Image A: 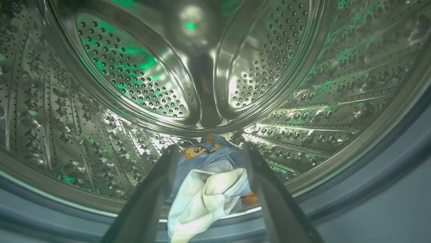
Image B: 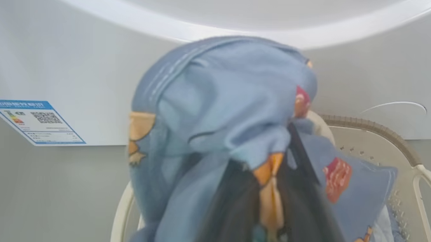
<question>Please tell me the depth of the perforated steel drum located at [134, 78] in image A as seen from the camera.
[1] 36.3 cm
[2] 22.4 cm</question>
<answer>1</answer>
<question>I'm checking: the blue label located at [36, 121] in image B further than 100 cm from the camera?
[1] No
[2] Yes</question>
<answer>1</answer>
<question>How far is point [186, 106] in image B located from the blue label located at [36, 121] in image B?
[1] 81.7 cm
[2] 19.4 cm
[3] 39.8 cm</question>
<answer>3</answer>
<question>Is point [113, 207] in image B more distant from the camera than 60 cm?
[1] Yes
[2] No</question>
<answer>2</answer>
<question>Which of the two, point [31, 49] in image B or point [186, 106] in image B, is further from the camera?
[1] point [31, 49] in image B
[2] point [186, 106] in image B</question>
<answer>1</answer>
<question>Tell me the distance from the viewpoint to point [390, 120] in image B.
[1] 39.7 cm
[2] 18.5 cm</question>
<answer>1</answer>
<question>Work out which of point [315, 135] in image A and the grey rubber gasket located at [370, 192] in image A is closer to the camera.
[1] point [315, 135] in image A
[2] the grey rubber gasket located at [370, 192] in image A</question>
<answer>2</answer>
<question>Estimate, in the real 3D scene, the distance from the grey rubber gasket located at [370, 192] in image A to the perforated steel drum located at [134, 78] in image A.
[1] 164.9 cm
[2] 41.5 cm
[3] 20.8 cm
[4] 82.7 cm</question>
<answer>2</answer>
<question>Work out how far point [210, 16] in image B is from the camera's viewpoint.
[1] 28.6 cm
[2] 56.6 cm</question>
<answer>1</answer>
